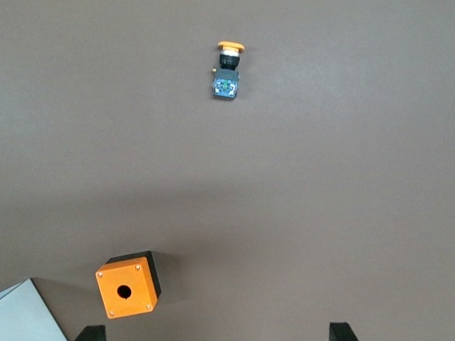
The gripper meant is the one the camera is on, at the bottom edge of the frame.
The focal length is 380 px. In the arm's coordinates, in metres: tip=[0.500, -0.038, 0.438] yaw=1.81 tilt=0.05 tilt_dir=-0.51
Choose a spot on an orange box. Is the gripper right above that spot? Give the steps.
Orange box: pixel (128, 283)
Spot straight below the gripper: (243, 187)
Offset right in the image ≈ -0.174 m
Offset up in the image ≈ -0.138 m
Image right, in the arm's axes = (cos(yaw), sin(yaw)) = (cos(1.81), sin(1.81)) = (-0.237, 0.972)
Image up, in the arm's axes = (-sin(yaw), cos(yaw)) = (-0.972, -0.237)
Move = offset right × image right + offset up × image up = -0.174 × (-0.237, 0.972) + (-0.138) × (-0.972, -0.237) = (0.175, -0.136) m
Goal = tip + move = (0.500, -0.038) + (0.175, -0.136) = (0.675, -0.174) m
Distance to move = √(0.175² + (-0.136)²) = 0.222 m
Lined up (within 0.02 m)? 0.222 ≥ 0.02, so no
